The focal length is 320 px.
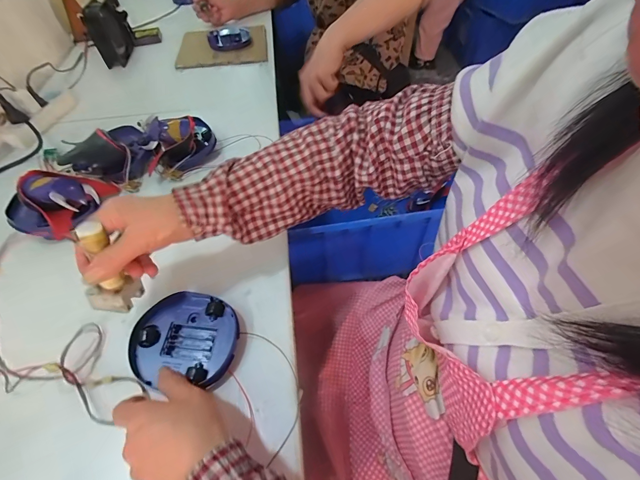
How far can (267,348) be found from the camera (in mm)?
358

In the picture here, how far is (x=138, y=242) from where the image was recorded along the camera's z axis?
302 mm

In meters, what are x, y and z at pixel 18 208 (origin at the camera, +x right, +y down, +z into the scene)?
(-0.431, -0.045, 0.453)

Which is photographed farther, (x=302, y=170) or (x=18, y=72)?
(x=18, y=72)

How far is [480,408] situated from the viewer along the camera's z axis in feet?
0.710

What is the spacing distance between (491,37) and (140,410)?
7.417ft

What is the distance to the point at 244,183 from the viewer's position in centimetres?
33.5

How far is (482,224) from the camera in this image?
0.825 feet

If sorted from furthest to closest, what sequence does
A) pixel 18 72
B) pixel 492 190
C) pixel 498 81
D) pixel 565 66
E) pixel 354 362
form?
pixel 18 72 → pixel 354 362 → pixel 492 190 → pixel 498 81 → pixel 565 66

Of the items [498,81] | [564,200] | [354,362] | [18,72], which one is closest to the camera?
[564,200]

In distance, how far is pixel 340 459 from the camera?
44.7 centimetres

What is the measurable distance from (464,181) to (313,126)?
0.168 metres

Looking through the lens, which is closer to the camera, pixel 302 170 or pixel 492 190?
pixel 492 190

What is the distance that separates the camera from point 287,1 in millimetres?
1018

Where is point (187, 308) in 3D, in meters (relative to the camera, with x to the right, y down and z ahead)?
(-0.155, 0.079, 0.370)

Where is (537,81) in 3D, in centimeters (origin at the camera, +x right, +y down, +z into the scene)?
(15.4, -11.2, 22.4)

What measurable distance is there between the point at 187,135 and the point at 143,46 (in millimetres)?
558

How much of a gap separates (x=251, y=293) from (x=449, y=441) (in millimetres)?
267

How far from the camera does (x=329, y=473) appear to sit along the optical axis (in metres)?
0.443

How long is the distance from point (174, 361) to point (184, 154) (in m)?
0.342

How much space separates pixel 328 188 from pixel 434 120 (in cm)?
13.3

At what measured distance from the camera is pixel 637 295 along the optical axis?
0.492ft

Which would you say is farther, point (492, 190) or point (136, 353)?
point (136, 353)
